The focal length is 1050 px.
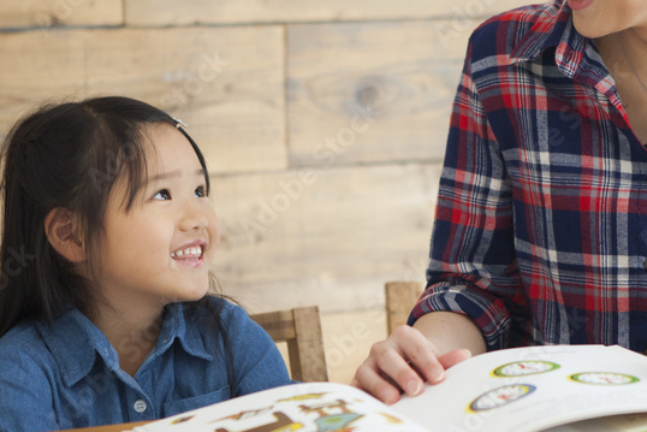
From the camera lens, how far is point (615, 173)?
114 centimetres

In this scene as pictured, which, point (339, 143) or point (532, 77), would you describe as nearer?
point (532, 77)

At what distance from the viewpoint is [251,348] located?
127 centimetres

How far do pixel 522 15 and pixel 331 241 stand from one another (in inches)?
40.5

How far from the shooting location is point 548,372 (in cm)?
81

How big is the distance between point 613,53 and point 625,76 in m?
0.04

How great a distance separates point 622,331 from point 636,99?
0.27 meters

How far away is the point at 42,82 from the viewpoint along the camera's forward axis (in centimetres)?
205

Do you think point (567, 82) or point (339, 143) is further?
point (339, 143)

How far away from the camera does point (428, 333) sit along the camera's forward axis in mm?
1105

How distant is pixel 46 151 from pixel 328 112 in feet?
3.12

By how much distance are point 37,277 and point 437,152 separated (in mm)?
1148

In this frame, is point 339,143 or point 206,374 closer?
point 206,374

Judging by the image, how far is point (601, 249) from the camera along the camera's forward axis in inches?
45.7

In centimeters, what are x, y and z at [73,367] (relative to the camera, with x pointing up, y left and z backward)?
(-17, 28, -121)

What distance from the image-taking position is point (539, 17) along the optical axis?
49.2 inches

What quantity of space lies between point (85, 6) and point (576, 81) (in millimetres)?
1193

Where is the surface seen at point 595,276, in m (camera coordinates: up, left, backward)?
(-0.07, -0.31, -1.17)

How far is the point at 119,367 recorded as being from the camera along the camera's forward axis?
1.24m

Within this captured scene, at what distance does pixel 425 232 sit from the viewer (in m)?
2.28

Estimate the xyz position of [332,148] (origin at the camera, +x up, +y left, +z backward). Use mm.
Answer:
(141, -19, -2197)
